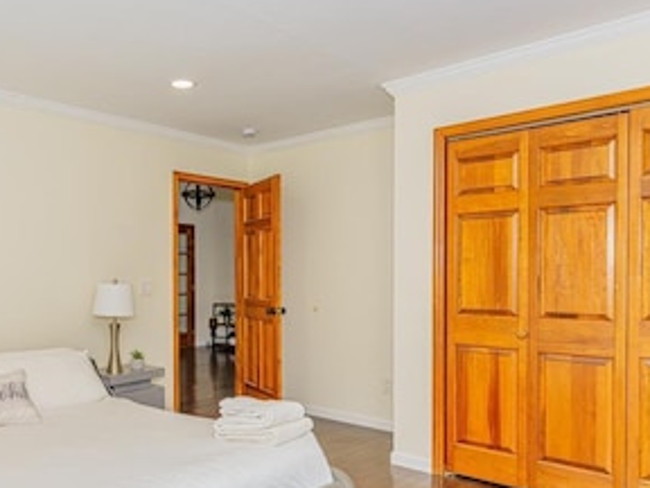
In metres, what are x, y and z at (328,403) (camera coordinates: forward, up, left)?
(5.56, -1.43, 0.00)

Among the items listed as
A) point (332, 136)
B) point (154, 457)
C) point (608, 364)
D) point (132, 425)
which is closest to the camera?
point (154, 457)

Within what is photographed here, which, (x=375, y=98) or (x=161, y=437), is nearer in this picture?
(x=161, y=437)

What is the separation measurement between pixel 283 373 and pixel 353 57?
305cm

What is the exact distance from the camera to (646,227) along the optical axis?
11.3 ft

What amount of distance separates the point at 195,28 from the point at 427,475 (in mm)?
2997

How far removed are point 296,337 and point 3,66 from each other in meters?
3.37

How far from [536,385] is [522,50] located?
1879 mm

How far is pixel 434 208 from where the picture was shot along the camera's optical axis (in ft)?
13.5

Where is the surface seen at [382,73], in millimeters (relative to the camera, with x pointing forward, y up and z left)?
(4128, 1055, -320)

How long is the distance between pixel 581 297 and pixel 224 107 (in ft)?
8.81

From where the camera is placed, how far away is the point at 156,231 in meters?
5.07

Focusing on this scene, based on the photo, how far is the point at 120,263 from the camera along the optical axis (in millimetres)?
4752

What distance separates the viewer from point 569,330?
363 cm

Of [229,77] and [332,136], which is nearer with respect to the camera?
[229,77]

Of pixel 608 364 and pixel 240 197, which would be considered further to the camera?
pixel 240 197

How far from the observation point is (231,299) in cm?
1044

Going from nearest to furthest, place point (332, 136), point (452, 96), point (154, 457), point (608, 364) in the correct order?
point (154, 457), point (608, 364), point (452, 96), point (332, 136)

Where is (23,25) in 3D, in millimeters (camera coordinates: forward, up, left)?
(3021, 1093, 1524)

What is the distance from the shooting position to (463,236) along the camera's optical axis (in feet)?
13.2

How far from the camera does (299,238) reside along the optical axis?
19.0 feet

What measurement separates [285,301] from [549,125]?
2.92 metres

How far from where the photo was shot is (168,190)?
519cm
